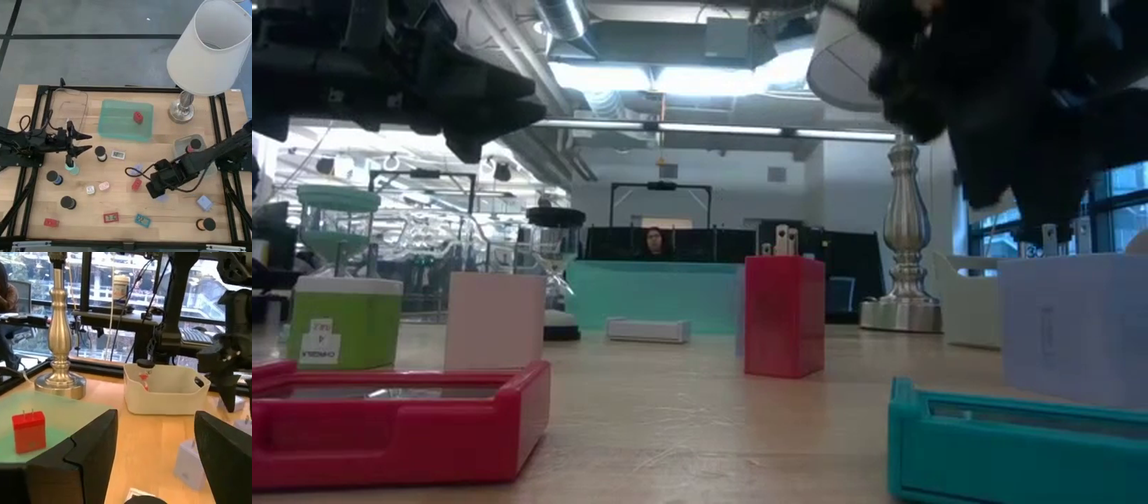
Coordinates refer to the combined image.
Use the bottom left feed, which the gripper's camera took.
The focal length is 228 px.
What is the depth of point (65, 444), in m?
0.070
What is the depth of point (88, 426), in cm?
8.5
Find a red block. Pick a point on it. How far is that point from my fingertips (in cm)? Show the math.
Where the fingertips would meet: pixel (155, 419), depth ≈ 11.0 cm
Red block: pixel (28, 430), depth ≈ 35.5 cm
Ahead = object depth − fingertip depth = 35.5 − 11.0 = 24.5 cm
Right of the fingertips ≈ -17.6 cm
Down from the fingertips ≈ 5.9 cm
Total distance = √(ahead² + right² + down²) = √(24.5² + (-17.6)² + 5.9²) = 30.7 cm
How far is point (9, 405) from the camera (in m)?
0.427
